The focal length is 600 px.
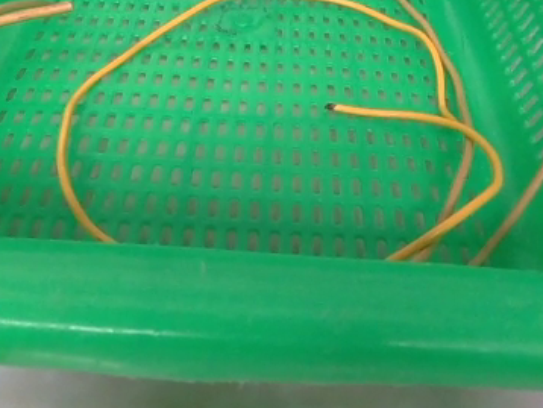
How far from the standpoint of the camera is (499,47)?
236 millimetres

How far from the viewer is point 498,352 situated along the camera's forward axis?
73mm

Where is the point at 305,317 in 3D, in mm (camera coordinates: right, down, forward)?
(4, 13, 72)

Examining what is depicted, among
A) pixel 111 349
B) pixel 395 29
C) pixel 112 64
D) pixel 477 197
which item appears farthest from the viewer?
pixel 395 29

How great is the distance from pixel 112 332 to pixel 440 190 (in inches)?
6.32

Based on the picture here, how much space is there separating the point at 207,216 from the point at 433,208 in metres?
0.08

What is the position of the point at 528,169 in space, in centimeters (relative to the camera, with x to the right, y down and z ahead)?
(9.0, -1.2, 20.8)

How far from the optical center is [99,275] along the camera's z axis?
74mm

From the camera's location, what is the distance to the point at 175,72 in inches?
9.20

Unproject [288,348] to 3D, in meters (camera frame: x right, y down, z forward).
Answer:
(0.002, 0.017, 0.071)

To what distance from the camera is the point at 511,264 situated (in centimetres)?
19.1

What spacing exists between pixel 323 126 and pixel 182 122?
0.172ft

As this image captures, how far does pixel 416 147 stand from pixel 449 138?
0.048 feet

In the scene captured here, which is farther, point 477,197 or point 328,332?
point 477,197

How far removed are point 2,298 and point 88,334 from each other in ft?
0.04

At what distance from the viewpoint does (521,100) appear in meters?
0.22

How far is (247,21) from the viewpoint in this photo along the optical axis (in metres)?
0.26

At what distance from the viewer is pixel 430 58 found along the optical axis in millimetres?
251

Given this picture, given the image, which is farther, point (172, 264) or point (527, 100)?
point (527, 100)

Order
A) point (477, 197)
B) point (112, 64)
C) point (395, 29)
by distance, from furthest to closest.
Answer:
1. point (395, 29)
2. point (112, 64)
3. point (477, 197)

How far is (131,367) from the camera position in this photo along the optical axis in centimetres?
7.2

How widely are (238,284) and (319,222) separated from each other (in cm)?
12.4

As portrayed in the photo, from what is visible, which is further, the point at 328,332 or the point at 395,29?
the point at 395,29
